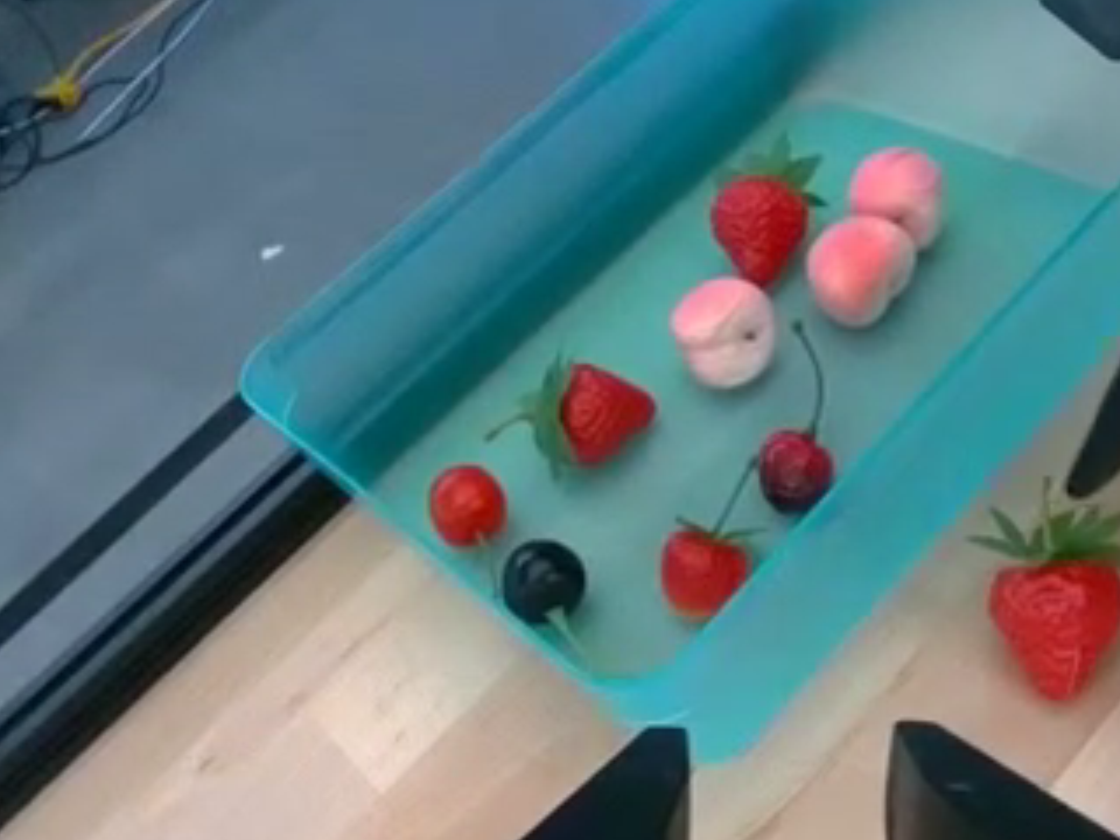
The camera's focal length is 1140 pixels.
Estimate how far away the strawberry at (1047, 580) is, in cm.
29.0
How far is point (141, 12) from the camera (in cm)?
260.8
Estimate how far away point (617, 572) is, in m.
0.342
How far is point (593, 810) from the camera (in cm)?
8.4
